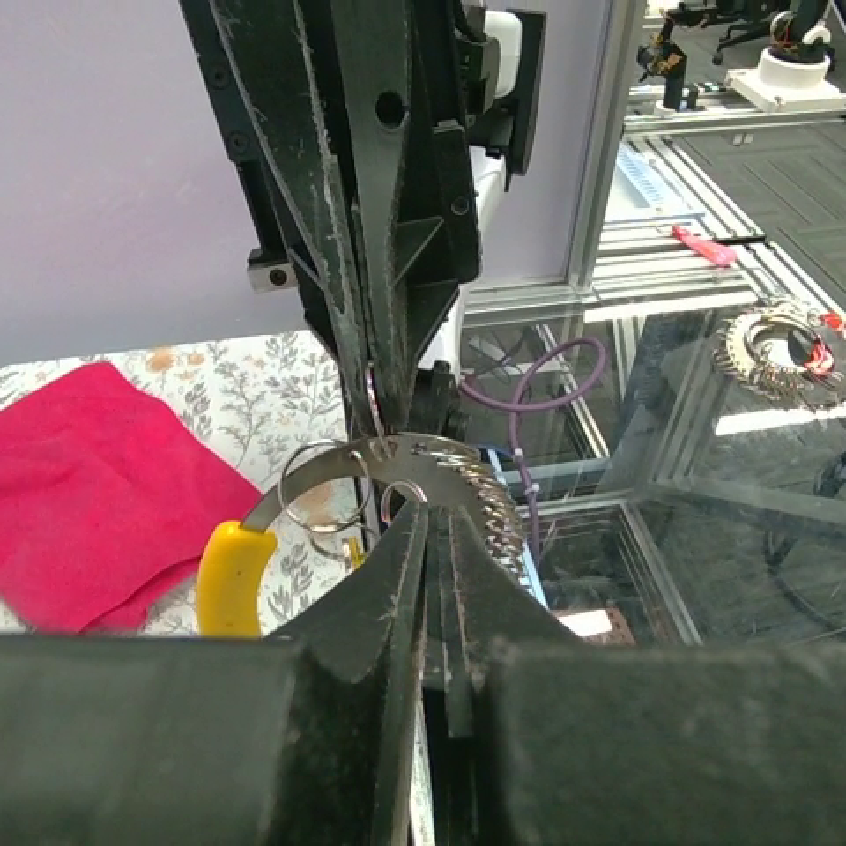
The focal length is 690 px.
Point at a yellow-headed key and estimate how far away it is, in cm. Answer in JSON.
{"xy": [235, 559], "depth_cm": 17.8}
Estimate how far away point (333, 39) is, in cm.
17.3
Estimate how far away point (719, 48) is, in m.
3.480
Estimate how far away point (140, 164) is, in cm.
66.7
